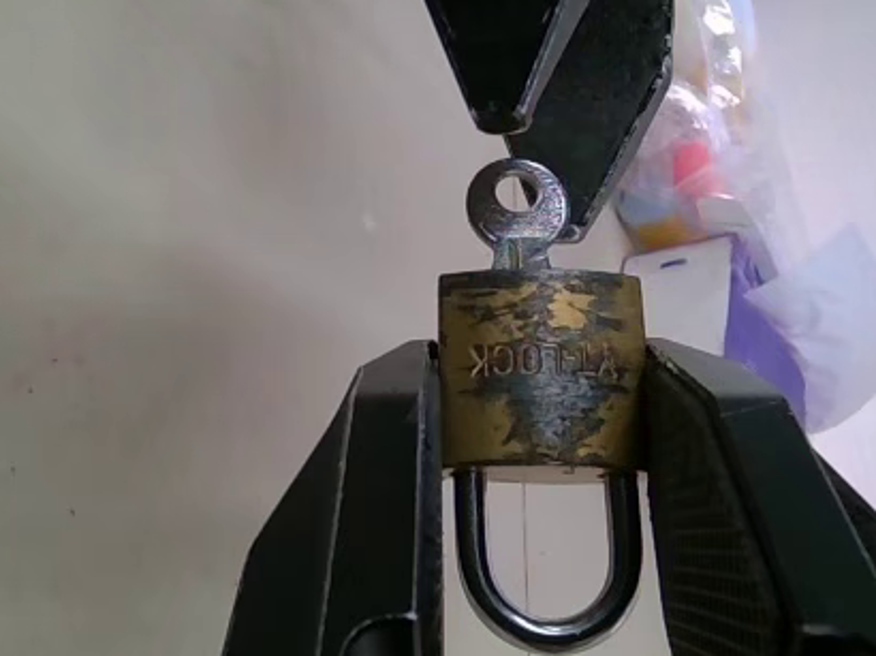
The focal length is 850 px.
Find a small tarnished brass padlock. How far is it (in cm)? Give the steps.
Pixel: (539, 345)
Edges: (541, 167), (541, 650)
Apparent span = 650 - 167 = 483 px
Actual span: about 5.7 cm
Depth = focal length * actual span / apparent span = 850 * 5.7 / 483 = 10.0 cm
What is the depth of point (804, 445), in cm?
7.0
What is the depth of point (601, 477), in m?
0.096
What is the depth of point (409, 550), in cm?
6.4
